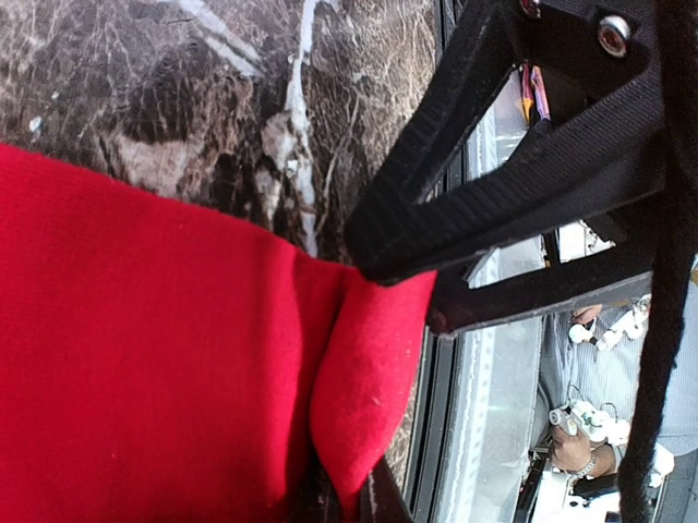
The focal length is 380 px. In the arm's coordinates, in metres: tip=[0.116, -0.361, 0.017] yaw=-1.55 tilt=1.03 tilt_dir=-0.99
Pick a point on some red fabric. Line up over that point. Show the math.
Red fabric: at (182, 353)
Where the gripper would land: (336, 455)
Offset right in the image: about -0.044 m
Offset up in the image: about 0.035 m
Image right, in the arm's axes = (cos(yaw), sin(yaw)) = (cos(-1.55), sin(-1.55)) = (0.021, -1.000)
Image up, in the arm's axes = (-sin(yaw), cos(yaw)) = (1.000, 0.021)
Move = offset right * image right + offset up * image up = -0.044 * (0.021, -1.000) + 0.035 * (1.000, 0.021) = (0.034, 0.045) m
Goal = tip + move = (0.116, -0.361) + (0.034, 0.045) = (0.150, -0.316) m
Distance to move = sqrt(0.034^2 + 0.045^2) = 0.056 m
Lined up already (within 0.02 m)? 0.056 >= 0.02, so no
